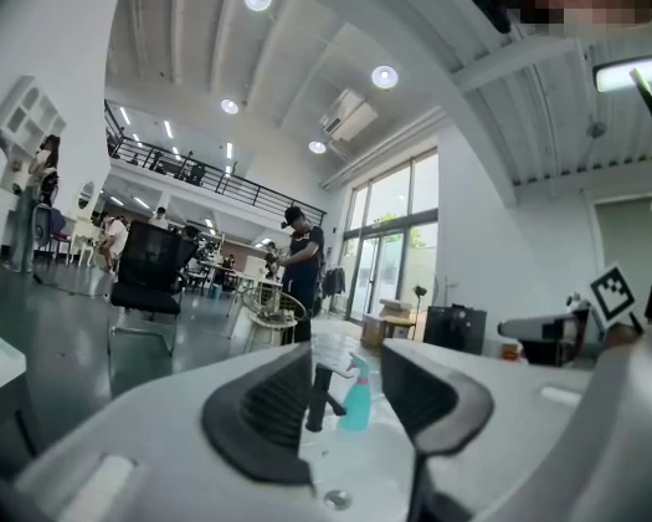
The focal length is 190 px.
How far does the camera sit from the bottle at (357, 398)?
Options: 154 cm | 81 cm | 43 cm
43 cm
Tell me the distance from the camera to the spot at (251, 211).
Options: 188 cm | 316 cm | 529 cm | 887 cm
529 cm
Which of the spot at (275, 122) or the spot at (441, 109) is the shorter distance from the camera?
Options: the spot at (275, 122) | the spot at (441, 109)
the spot at (441, 109)
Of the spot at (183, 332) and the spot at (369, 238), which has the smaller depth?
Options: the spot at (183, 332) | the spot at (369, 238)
the spot at (183, 332)
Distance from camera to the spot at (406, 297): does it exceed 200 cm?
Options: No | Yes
Yes
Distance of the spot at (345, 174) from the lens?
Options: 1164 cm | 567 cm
567 cm
